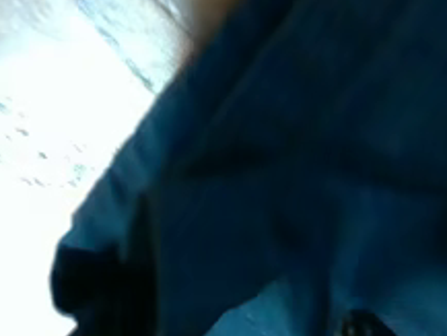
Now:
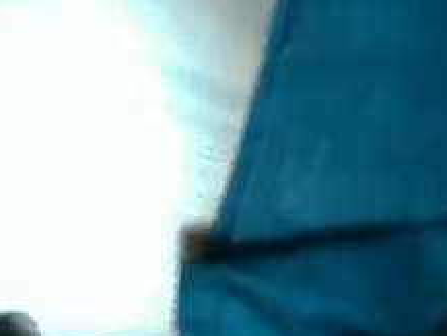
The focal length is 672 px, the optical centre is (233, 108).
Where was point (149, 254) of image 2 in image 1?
out of view
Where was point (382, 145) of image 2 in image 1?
out of view
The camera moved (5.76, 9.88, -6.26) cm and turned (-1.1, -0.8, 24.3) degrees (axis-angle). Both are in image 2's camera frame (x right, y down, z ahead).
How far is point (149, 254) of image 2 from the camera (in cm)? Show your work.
Match in image 1: out of view, so can't triangulate
Estimated depth ≈ 24.2 cm
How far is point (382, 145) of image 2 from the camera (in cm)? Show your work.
Match in image 1: out of view, so can't triangulate
Estimated depth ≈ 23.3 cm
